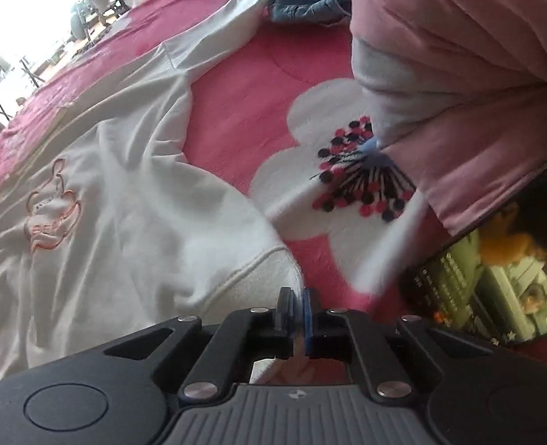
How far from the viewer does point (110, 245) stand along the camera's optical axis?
29.7 cm

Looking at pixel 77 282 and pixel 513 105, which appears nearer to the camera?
pixel 513 105

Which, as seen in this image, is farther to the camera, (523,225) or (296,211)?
(296,211)

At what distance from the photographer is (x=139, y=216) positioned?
0.29 meters

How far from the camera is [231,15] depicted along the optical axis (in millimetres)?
381

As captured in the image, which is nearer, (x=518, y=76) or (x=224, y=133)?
(x=518, y=76)

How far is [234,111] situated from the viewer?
0.34m

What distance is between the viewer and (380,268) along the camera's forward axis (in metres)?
0.20

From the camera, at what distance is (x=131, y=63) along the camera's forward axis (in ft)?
1.58

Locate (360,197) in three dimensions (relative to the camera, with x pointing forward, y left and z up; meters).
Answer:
(0.242, -0.065, 0.019)

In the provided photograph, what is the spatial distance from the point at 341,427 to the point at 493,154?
0.15 metres

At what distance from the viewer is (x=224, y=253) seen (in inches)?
7.92

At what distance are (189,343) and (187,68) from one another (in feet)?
1.31

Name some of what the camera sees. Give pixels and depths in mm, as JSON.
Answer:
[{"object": "pink sleeve", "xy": [500, 43], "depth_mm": 94}, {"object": "lit phone", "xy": [536, 248], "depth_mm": 117}]

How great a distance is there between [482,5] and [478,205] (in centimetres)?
10.5

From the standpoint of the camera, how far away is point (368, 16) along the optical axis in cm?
13.7

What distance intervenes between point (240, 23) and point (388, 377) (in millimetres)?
424

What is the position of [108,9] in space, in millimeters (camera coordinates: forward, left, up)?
(1629, 1102, 1356)
